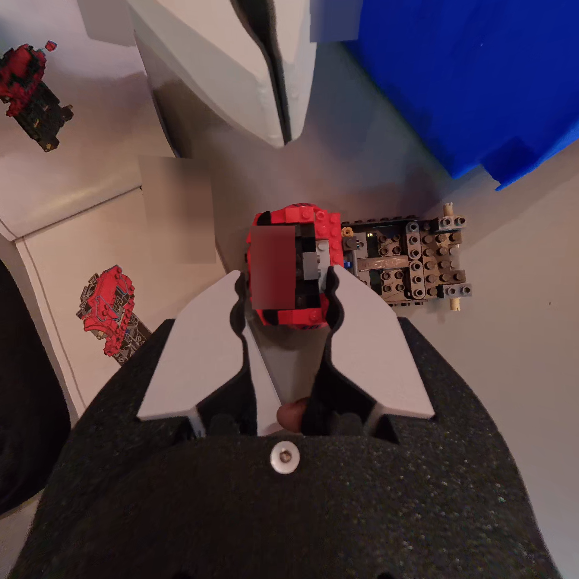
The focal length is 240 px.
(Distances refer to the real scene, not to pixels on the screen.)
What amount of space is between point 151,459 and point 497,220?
0.688 ft

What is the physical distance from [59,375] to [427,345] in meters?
0.217

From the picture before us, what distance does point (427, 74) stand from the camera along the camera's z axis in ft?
0.394

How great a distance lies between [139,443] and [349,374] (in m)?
0.055

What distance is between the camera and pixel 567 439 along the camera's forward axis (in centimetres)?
14.9

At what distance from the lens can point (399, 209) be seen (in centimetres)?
15.9

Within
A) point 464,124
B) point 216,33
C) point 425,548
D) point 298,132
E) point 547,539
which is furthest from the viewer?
point 547,539

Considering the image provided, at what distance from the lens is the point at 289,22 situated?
65 mm

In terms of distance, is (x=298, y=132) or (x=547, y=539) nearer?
(x=298, y=132)

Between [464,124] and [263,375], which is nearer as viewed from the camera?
[464,124]

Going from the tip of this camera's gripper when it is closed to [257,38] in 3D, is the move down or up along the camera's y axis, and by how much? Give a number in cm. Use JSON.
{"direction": "up", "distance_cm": 6.2}

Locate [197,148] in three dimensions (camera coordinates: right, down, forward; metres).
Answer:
(-0.063, -0.096, 0.166)

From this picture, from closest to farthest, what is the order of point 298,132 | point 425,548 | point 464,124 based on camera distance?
point 425,548 < point 298,132 < point 464,124

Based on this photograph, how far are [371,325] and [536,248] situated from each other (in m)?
0.149

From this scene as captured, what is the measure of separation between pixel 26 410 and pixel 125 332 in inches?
2.78

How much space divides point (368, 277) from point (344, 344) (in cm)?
8.0

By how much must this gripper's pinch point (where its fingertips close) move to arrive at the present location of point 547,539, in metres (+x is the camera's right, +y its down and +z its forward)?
(0.157, 0.161, 0.003)

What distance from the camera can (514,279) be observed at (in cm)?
15.4

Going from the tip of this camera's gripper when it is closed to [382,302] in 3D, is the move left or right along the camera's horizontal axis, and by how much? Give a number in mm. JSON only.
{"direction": "right", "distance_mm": 39}

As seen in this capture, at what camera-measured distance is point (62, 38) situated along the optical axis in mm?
171

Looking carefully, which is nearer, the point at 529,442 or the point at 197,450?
the point at 197,450

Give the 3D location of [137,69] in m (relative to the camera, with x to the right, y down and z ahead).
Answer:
(-0.105, -0.153, 0.168)

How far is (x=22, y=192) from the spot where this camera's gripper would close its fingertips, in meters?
0.180

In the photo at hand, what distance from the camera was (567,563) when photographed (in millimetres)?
146

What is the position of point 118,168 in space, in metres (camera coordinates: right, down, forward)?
(-0.114, -0.081, 0.162)

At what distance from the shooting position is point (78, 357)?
0.162 metres

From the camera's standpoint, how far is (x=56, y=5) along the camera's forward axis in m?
0.173
